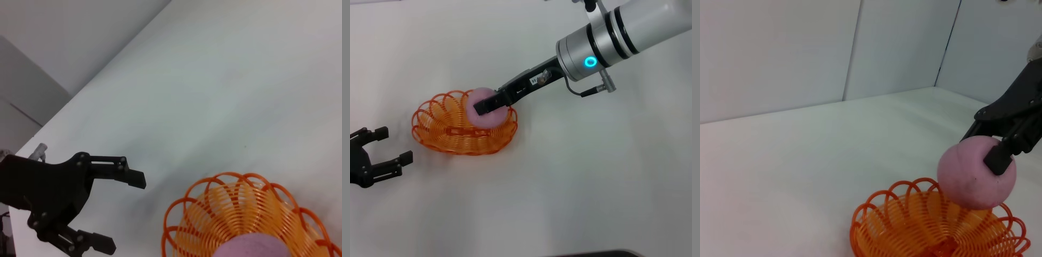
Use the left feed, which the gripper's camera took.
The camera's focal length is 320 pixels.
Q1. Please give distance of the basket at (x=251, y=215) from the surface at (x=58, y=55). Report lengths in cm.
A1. 51.1

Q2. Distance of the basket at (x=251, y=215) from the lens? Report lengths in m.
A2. 0.289

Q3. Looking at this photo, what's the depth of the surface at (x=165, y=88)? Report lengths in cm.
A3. 50.4

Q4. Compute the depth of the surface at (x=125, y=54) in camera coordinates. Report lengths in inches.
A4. 25.8

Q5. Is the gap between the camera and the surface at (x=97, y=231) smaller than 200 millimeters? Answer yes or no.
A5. no

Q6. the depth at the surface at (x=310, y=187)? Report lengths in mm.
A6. 290

